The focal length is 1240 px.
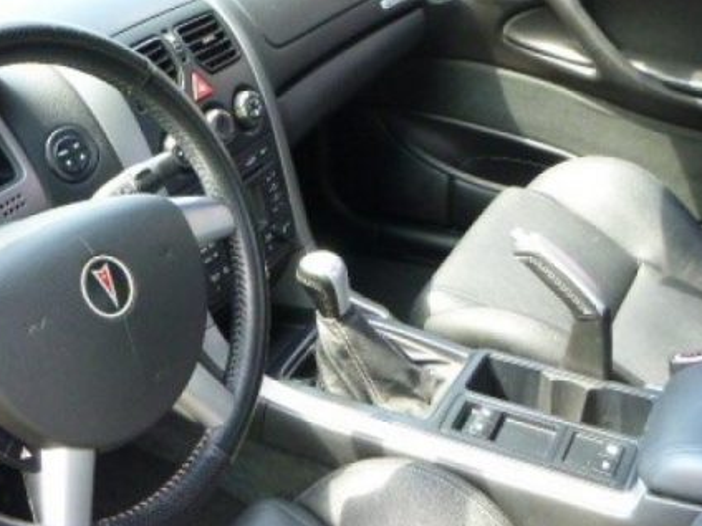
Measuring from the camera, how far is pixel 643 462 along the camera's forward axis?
1337 millimetres

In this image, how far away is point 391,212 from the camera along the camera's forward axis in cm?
273

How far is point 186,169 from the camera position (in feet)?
5.49

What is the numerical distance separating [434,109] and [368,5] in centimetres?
35

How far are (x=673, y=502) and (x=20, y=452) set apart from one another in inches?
26.1

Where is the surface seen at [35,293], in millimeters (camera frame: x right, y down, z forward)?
(-279, 27, 1087)

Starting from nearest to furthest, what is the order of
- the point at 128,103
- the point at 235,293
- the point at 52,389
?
the point at 52,389 < the point at 235,293 < the point at 128,103

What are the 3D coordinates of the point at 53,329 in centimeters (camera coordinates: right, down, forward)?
(-26, 6, 109)

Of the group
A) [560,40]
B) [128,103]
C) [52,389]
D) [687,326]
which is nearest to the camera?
[52,389]

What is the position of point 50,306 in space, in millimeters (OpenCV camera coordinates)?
(-267, 39, 1092)

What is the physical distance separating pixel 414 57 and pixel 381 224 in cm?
37

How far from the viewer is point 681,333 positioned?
79.3 inches

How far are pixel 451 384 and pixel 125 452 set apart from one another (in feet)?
1.63

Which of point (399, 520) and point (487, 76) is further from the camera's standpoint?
point (487, 76)

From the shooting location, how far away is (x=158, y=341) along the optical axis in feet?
3.87

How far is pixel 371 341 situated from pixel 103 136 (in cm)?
46

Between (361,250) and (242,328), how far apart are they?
1435 millimetres

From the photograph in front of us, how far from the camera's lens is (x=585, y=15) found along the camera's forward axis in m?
2.51

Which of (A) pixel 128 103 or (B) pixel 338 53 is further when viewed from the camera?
(B) pixel 338 53

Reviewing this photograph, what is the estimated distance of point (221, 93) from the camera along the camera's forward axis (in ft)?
6.40

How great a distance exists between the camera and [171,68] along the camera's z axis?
186cm

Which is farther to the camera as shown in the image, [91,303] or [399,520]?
[399,520]

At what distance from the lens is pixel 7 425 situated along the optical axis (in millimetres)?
1072
